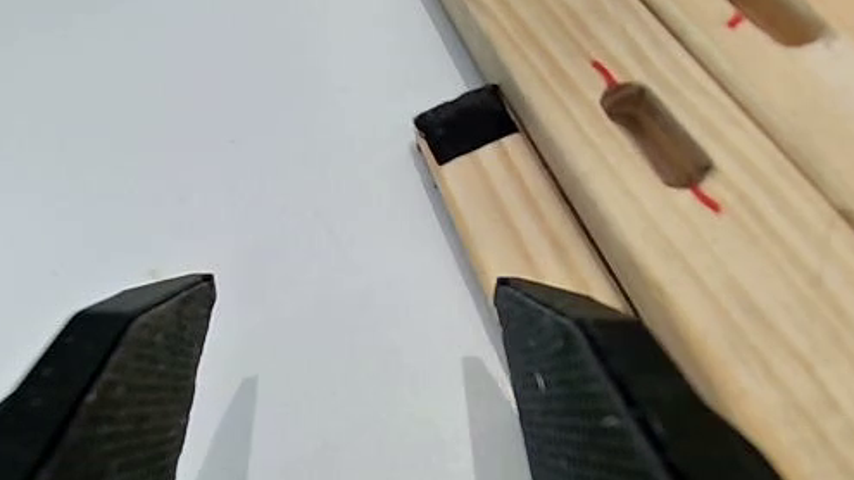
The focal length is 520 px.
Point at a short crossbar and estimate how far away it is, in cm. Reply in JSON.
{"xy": [525, 220], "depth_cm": 12.3}
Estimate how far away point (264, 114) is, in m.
0.18
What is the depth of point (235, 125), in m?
0.18
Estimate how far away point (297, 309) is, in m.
0.15
